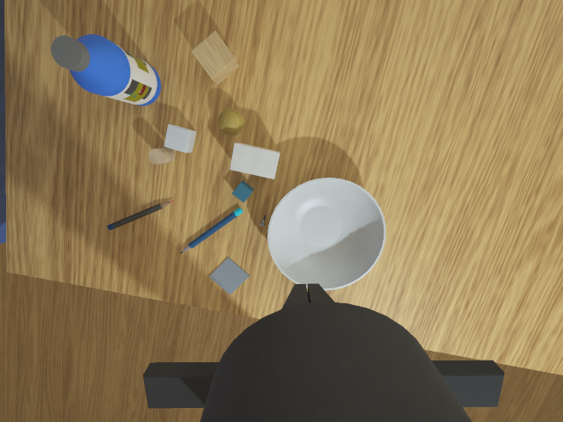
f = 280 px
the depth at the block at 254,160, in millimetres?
403

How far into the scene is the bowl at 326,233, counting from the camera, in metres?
0.489

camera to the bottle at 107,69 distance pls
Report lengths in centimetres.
31.5

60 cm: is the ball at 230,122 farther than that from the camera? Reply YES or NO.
NO

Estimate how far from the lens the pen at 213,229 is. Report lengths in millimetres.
478

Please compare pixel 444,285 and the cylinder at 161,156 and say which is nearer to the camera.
cylinder at 161,156

